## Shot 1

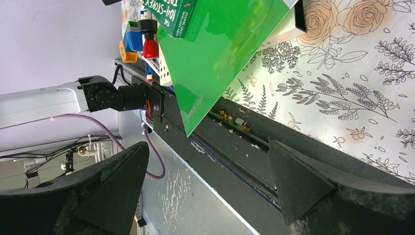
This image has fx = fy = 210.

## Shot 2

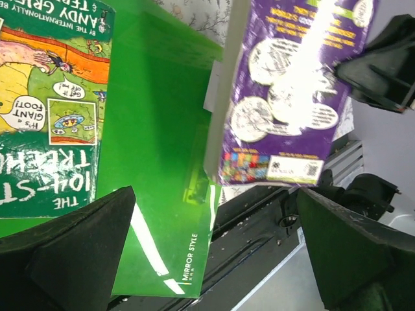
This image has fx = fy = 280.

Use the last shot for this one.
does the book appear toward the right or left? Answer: right
